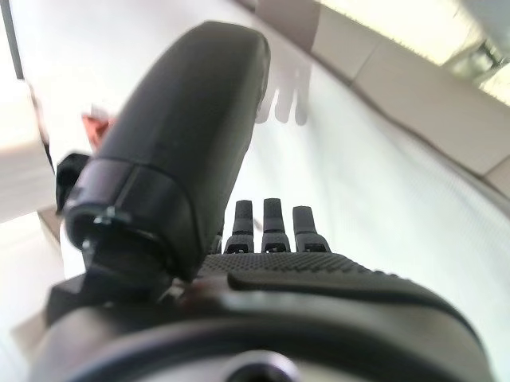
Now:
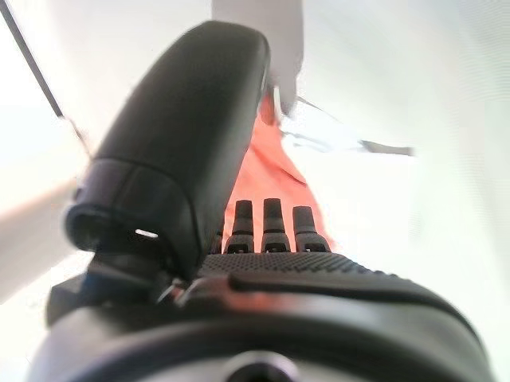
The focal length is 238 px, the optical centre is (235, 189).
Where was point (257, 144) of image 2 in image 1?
hidden
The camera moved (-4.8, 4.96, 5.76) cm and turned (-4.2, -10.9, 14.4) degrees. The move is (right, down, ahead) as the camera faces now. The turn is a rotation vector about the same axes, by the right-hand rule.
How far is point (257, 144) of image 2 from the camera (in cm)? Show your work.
In image 1: hidden, so can't triangulate
Estimated depth ≈ 30.6 cm
